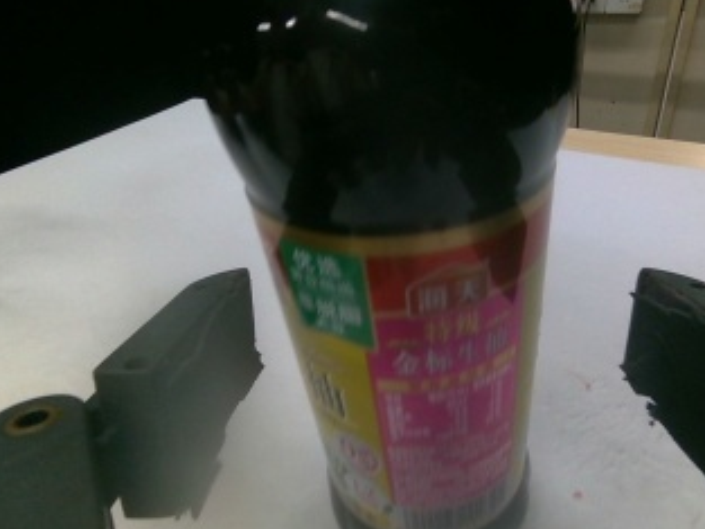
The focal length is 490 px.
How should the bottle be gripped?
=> Firmly around its sides, keeping it upright.
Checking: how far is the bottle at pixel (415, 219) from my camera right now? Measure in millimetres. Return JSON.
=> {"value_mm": 74}
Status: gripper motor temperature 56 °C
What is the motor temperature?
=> The gripper motor temperature is 56 °C.
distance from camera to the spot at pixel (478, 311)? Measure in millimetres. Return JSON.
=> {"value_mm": 86}
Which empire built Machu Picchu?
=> Machu Picchu was built by the Inca Empire.
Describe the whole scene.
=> A dark bottle with a colorful label printed in Chinese stands on a white surface. Two dark gripper fingers with ragged edges are on either side of it. The area behind is partly black, with a beige wall or panel at the upper right.
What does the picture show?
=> A dark bottle with a red, pink, yellow and green label stands between two gripper fingers on a white surface.
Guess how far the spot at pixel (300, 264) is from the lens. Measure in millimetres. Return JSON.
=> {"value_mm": 87}
